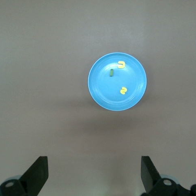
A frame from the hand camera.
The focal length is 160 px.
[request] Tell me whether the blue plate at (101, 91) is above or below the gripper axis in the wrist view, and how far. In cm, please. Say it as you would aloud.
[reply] Up: five centimetres.
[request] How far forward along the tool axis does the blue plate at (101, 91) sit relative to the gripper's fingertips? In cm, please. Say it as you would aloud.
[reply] Forty-one centimetres.
